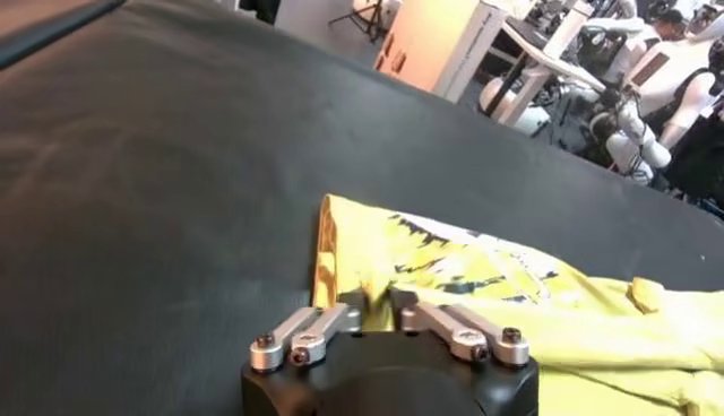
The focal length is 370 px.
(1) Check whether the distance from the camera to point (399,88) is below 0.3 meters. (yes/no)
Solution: No
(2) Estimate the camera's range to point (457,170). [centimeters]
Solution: 48.0 centimeters
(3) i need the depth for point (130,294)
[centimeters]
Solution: 21.2 centimeters
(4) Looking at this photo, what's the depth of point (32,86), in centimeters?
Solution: 28.9 centimeters
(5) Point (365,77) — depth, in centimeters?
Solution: 56.1 centimeters
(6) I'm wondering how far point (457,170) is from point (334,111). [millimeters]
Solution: 174 millimeters
